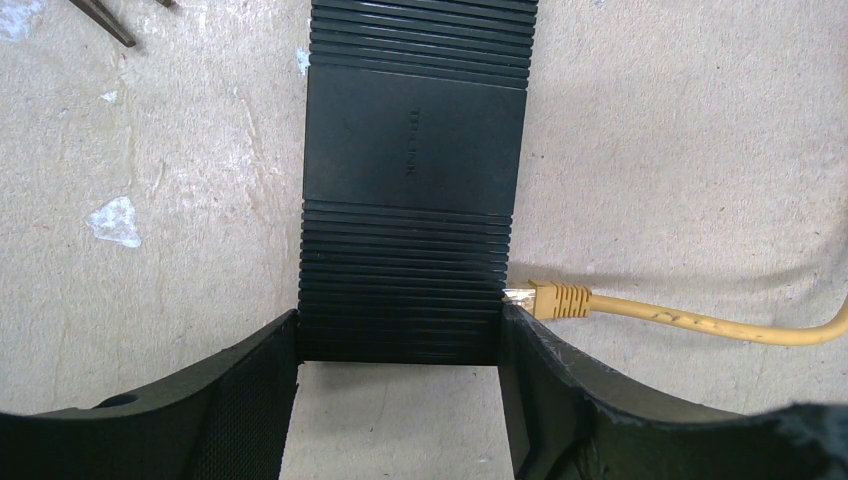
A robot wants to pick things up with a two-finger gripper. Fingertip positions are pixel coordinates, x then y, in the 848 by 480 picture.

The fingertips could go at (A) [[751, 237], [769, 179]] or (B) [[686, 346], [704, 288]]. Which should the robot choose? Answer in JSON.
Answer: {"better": "B", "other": "misses"}

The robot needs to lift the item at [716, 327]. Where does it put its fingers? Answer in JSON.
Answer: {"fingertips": [[657, 344], [679, 275]]}

